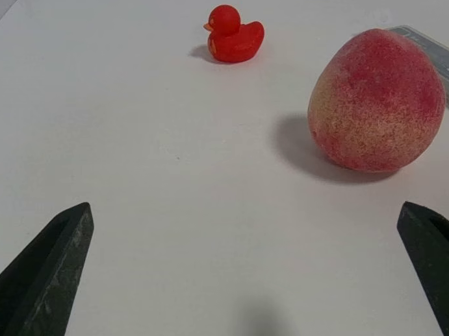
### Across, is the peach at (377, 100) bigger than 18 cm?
No

